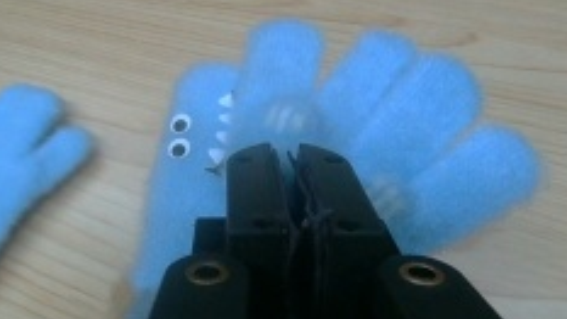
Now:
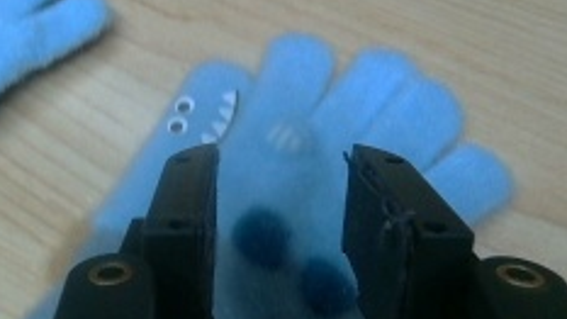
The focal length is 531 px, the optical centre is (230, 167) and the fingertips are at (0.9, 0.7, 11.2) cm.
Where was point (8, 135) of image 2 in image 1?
[29, 251]
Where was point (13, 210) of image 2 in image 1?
[45, 310]
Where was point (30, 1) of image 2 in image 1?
[27, 141]
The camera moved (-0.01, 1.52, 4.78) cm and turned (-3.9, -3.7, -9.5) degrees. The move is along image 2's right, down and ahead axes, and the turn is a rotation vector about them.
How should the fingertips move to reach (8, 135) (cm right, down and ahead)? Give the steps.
In image 1: (29, 251)
Lens distortion: small
Without the rotation = (29, 251) rotated by (3.9, 3.7, 9.5) degrees = (61, 183)
Shift in x = 61 - 8 = 53 px
Pixels from centre = 61 - 230 = -169 px
Depth = (focal length * move right - pixels from centre * move ahead) / shift = (531 * (-0.01) - (-169) * 4.78) / 53 = (-5.31 - (-807.82)) / 53 = 802.51 / 53 = 15.1 cm
Right of the camera = (x - centre x) * depth / focal length = (8 - 230) * 15.1 / 531 = -6.3 cm
Down from the camera = (y - centre y) * depth / focal length = (135 - 167) * 15.1 / 531 = -0.9 cm
Offset = (right, down, depth) - fingertips = (-6.3, -0.9, 15.1) - (0.9, 0.7, 11.2) = (-7.2, -1.6, 3.9) cm
Between the fingers? no
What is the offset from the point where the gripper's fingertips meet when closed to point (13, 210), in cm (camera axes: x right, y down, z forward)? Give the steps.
In image 1: (45, 310)
Lens distortion: small
Without the rotation = (45, 310) rotated by (3.9, 3.7, 9.5) degrees = (68, 241)
Shift in x = 68 - 13 = 55 px
Pixels from centre = 68 - 230 = -162 px
Depth = (focal length * move right - pixels from centre * move ahead) / shift = (531 * (-0.01) - (-162) * 4.78) / 55 = (-5.31 - (-774.36)) / 55 = 769.05 / 55 = 14.0 cm
Right of the camera = (x - centre x) * depth / focal length = (13 - 230) * 14.0 / 531 = -5.7 cm
Down from the camera = (y - centre y) * depth / focal length = (210 - 167) * 14.0 / 531 = 1.1 cm
Offset = (right, down, depth) - fingertips = (-5.7, 1.1, 14.0) - (0.9, 0.7, 11.2) = (-6.6, 0.4, 2.8) cm
Between the fingers? no
